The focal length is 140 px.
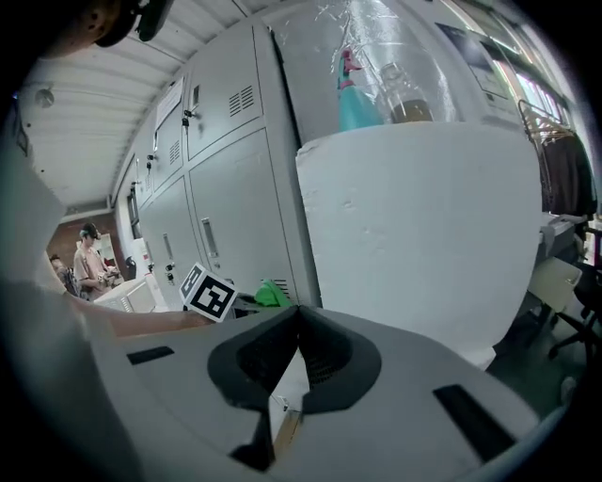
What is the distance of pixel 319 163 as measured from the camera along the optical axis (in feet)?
0.577

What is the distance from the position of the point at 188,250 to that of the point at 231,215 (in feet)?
0.820

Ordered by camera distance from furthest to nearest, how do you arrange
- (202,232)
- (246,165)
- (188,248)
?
(188,248) → (202,232) → (246,165)

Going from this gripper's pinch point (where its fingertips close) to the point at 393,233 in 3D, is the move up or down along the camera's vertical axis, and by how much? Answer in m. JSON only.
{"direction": "up", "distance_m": 0.059}

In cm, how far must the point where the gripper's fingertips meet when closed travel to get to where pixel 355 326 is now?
5.1

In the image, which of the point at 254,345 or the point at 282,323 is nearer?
the point at 254,345

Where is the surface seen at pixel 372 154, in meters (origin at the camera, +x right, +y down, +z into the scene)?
(0.089, -0.106, 0.154)

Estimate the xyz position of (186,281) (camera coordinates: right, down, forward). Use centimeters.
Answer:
(-19.3, 7.4, 19.6)

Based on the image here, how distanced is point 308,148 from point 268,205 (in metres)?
0.139

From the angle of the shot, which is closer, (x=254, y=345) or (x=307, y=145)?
(x=254, y=345)

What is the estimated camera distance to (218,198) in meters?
0.310

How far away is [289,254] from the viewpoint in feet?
0.946

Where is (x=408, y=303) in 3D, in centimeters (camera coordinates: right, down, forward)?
(17.4, 10.6, 18.6)

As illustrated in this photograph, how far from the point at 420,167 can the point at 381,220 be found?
89 millimetres

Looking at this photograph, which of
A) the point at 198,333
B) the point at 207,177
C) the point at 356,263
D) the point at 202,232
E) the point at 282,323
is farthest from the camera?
the point at 202,232

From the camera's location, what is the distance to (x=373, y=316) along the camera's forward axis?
8.22 inches

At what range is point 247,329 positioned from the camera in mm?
69

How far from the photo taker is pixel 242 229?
30.9 centimetres

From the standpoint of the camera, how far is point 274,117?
22.8 centimetres

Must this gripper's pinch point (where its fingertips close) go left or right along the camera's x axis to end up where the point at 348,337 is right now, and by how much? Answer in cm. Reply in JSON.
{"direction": "right", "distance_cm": 3.1}

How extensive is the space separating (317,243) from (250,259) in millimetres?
189

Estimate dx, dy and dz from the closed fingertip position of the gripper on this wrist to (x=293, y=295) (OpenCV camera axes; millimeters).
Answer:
(-12, 77, 204)

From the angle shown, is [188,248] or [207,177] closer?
[207,177]

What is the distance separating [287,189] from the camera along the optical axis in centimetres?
25.7

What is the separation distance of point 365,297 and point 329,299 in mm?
58

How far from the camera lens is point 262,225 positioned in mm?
290

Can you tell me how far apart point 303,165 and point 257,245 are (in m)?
0.197
